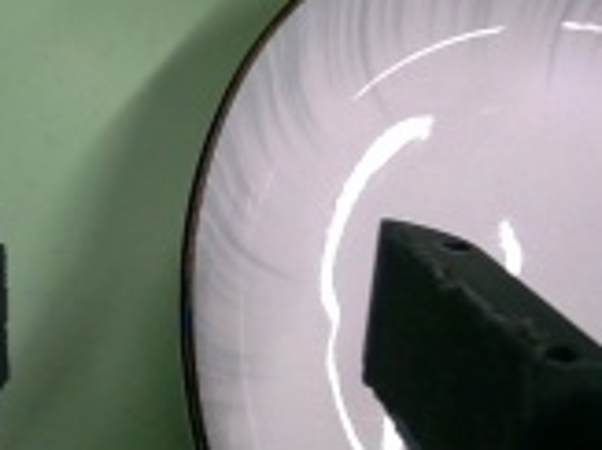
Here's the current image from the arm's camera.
[request] At what distance from the camera does the surface at (548, 164) appear? I need it in cm.
[reply] 19.9
[request] Could you tell me how far apart the surface at (175, 237) and the surface at (404, 145) really are? I need it in cm.
[reply] 5.5
[request] How far away from the viewer does the surface at (404, 145) sit? I need it in cm.
[reply] 18.1
[request] please estimate depth for the surface at (216, 282)
I need it in cm.
[reply] 14.4
[request] Depth reading at the surface at (260, 138)? I need it in cm.
[reply] 15.3
[request] Report the depth value at the surface at (175, 237). I need it in cm.
[reply] 15.7
[request] Is the surface at (323, 363) out past 10 centimeters from the camera? Return a boolean.
[reply] True
[request] What distance is the surface at (64, 182) from the camera at? I need it in cm.
[reply] 15.0
